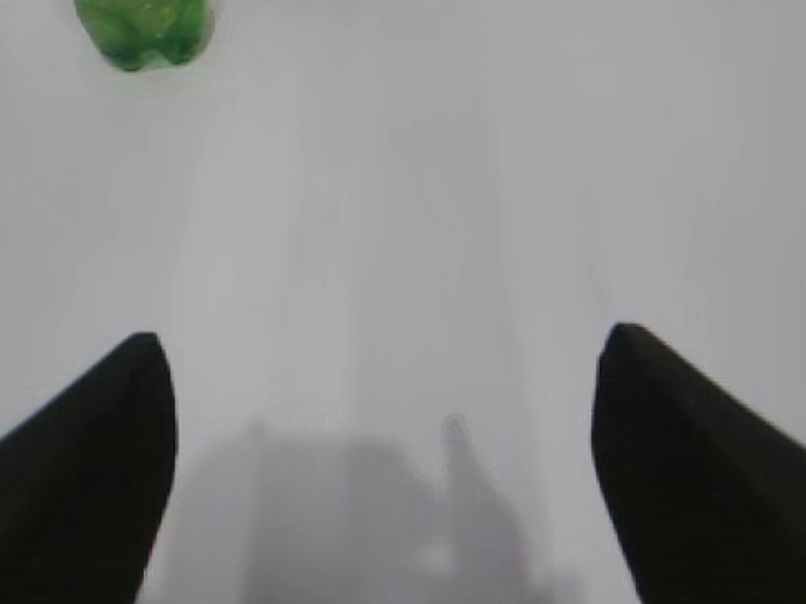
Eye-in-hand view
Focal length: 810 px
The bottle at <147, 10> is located 0.270 metres from the end effector's fingertips.
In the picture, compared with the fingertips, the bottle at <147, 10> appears higher.
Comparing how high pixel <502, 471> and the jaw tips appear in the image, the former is lower.
